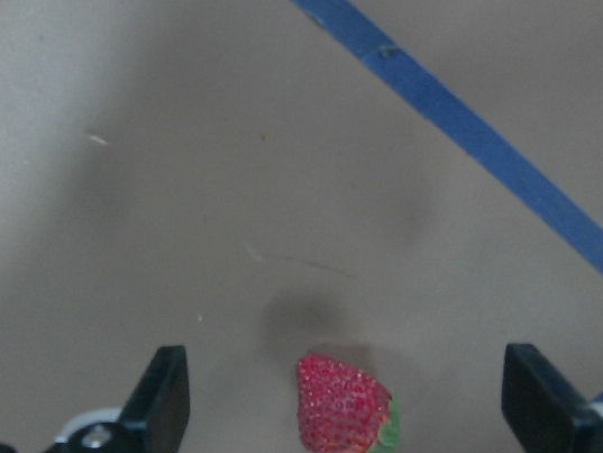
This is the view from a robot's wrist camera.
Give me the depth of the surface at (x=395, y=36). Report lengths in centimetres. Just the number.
15

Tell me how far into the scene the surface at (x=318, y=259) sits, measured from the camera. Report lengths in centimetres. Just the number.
17

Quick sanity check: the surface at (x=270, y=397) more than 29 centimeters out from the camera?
Nope

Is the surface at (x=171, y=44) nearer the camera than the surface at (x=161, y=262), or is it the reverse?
surface at (x=171, y=44)

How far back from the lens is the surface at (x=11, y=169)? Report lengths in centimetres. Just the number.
17

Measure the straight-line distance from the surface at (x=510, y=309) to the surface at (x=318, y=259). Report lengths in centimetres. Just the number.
7

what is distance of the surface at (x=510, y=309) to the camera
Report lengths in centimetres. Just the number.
17

